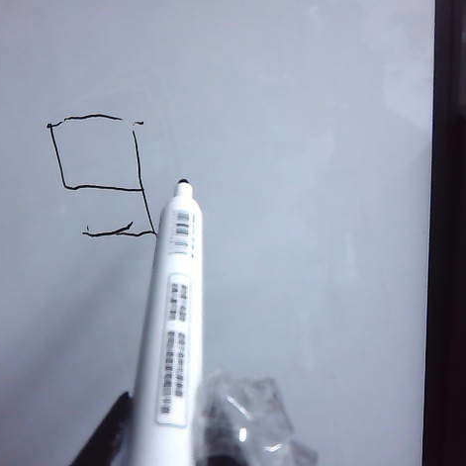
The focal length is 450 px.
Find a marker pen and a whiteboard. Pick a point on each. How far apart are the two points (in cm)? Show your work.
Marker pen: pixel (171, 318), depth ≈ 10.7 cm
Whiteboard: pixel (307, 111), depth ≈ 33.0 cm
Difference in the image plane ≈ 13.3 cm
Depth difference = 33.0 - 10.7 = 22.3 cm
Total distance = √(difference in the image plane² + depth difference²) = √(13.3² + 22.3²) = 26.0 cm
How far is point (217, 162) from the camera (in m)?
0.356
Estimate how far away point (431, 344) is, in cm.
40.4
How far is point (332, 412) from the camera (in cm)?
46.1
